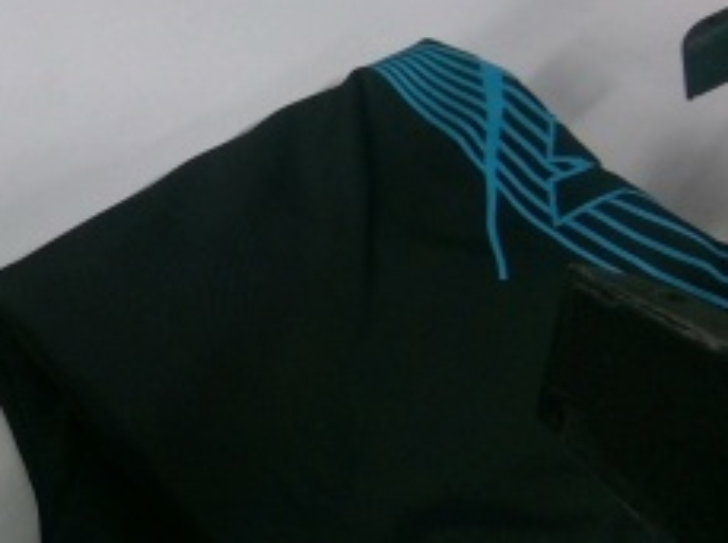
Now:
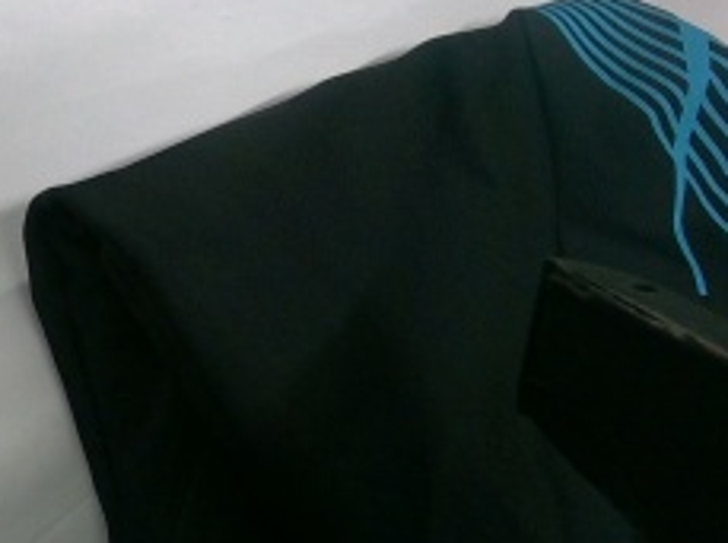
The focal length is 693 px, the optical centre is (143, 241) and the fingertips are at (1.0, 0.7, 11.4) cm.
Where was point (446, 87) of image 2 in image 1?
[289, 146]
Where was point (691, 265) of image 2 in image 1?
[497, 257]
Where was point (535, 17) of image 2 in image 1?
[370, 74]
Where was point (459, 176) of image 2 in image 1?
[289, 218]
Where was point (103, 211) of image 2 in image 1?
[9, 294]
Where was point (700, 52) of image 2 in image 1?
[496, 85]
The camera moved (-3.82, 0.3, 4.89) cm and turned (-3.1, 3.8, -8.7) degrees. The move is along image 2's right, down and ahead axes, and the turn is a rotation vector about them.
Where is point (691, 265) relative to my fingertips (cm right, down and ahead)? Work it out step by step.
Same point in image 1: (497, 257)
Lens distortion: small
Without the rotation = (497, 257) rotated by (3.1, -3.8, 8.7) degrees = (437, 268)
Shift in x = 437 - 691 = -254 px
Pixels from centre = 437 - 143 = 294 px
Depth = (focal length · move right - pixels from centre · move ahead) / shift = (693 · (-3.82) - 294 · 4.89) / (-254) = (-2647.26 - 1437.66) / (-254) = -4084.92 / (-254) = 16.1 cm
Right of the camera ≈ 12.9 cm
Down from the camera ≈ 0.6 cm
Offset = (right, down, depth) - fingertips = (12.9, 0.6, 16.1) - (1.0, 0.7, 11.4) = (11.9, -0.1, 4.7) cm
Would closing now pinch that exact spot? no
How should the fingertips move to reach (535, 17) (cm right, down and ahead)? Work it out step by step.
Same point in image 1: (370, 74)
Lens distortion: small
Without the rotation = (370, 74) rotated by (3.1, -3.8, 8.7) degrees = (348, 71)
Shift in x = 348 - 535 = -187 px
Pixels from centre = 348 - 143 = 205 px
Depth = (focal length · move right - pixels from centre · move ahead) / shift = (693 · (-3.82) - 205 · 4.89) / (-187) = (-2647.26 - 1002.45) / (-187) = -3649.71 / (-187) = 19.5 cm
Right of the camera ≈ 11.2 cm
Down from the camera ≈ -6.4 cm
Offset = (right, down, depth) - fingertips = (11.2, -6.4, 19.5) - (1.0, 0.7, 11.4) = (10.2, -7.1, 8.1) cm
Would closing now pinch that exact spot? no
